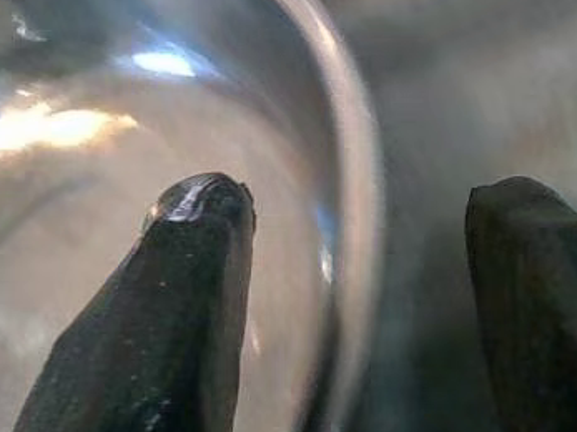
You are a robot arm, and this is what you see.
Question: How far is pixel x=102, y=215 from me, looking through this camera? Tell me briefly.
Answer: It's 16.9cm away.

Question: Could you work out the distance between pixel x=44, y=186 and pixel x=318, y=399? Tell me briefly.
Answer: About 12.5cm apart.

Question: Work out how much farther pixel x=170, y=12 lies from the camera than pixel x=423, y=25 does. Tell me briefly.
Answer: Estimated 4.1cm.

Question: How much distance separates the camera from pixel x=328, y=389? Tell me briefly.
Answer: About 8.3cm.

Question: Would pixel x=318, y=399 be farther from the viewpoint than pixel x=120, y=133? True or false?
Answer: false

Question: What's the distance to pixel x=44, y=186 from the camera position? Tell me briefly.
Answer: 18.3cm or so.

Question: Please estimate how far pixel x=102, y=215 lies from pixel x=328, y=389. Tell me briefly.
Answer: Best guess: 10.2cm.

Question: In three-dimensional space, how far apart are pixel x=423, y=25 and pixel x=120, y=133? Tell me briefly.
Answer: About 8.8cm.

